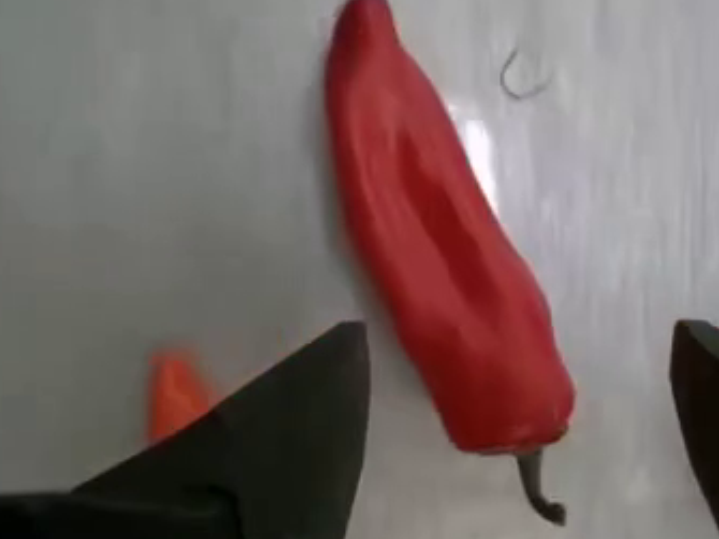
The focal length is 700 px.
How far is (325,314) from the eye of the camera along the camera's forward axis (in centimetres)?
21.2

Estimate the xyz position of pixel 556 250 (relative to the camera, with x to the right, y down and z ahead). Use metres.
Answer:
(0.063, -0.006, 0.213)

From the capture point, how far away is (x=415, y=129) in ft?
0.642

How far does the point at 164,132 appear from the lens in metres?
0.208

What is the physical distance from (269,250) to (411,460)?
0.077 m

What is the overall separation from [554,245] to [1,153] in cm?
16.3

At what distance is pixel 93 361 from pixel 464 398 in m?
0.106

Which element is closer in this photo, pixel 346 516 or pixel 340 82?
pixel 346 516

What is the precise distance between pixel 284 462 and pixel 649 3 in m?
0.203

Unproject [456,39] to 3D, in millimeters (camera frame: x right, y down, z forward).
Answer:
(30, -71, 210)

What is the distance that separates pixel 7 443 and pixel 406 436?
4.42 inches

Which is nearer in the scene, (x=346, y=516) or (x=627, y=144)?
(x=346, y=516)

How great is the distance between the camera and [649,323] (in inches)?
8.45

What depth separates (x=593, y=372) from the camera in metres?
0.215

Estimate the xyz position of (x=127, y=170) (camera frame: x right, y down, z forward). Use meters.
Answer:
(-0.065, -0.029, 0.208)

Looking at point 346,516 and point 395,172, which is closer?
point 346,516

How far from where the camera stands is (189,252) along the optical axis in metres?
0.210

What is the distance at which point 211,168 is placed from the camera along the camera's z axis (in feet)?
0.687

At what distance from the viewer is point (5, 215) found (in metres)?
0.208

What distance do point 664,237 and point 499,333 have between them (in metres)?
0.070

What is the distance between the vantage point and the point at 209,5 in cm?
20.8
